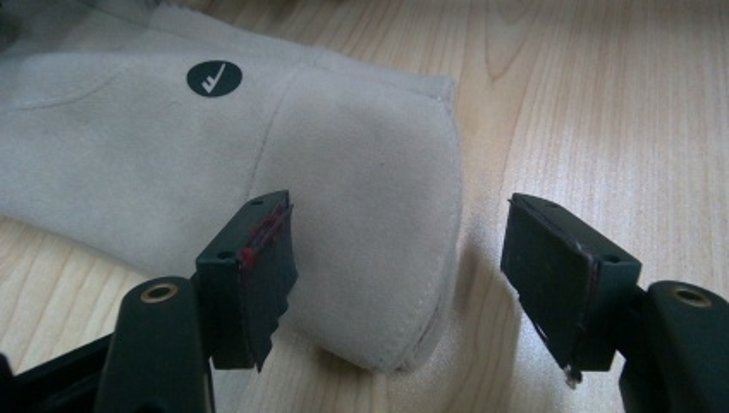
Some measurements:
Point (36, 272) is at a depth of 4.7 in.
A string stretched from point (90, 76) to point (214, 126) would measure 1.9 in.
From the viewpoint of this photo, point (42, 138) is 4.3 in away.
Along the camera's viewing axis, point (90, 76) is 4.6 in out.
